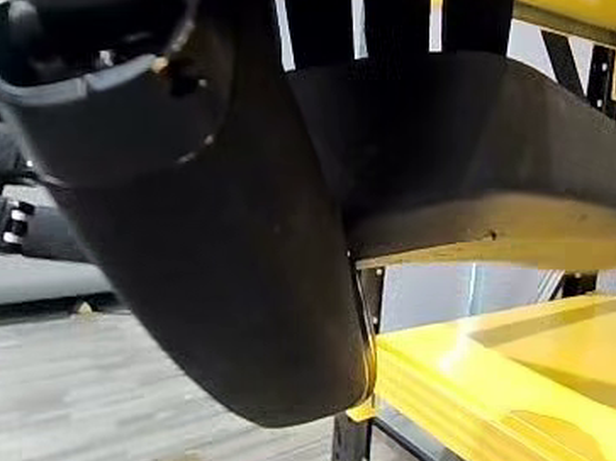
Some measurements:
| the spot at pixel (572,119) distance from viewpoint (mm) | 111 |
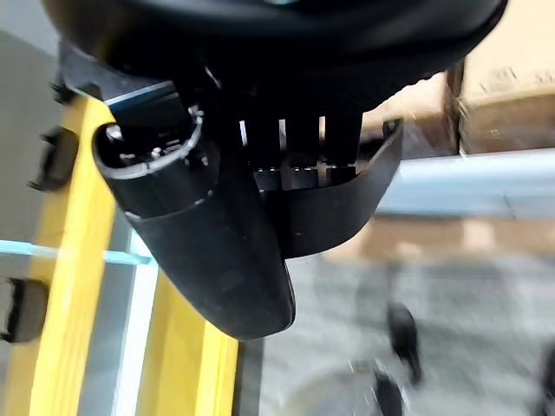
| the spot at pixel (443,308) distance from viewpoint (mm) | 601 |
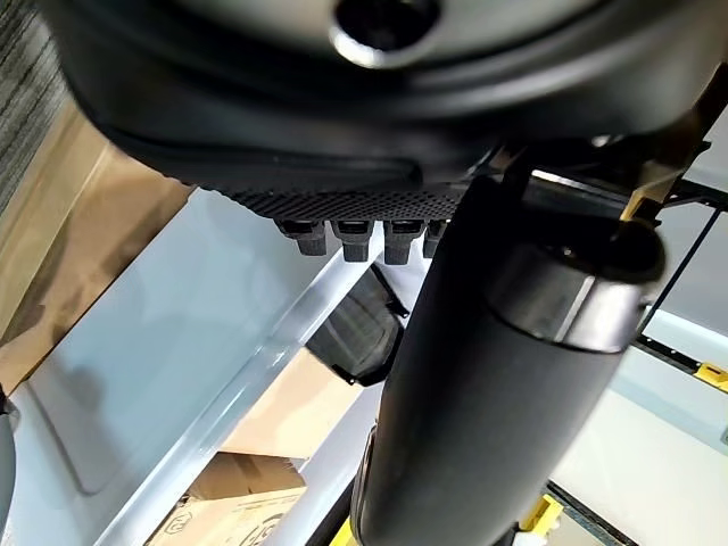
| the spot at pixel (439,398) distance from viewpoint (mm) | 65 |
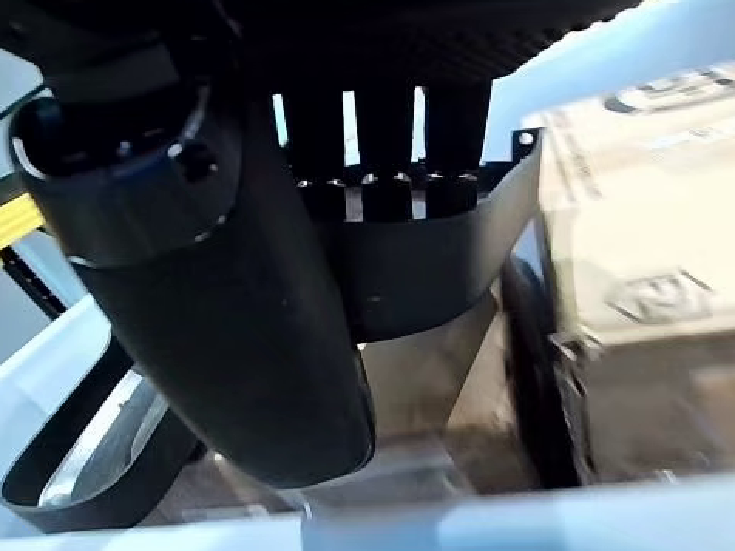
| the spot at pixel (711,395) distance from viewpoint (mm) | 123 |
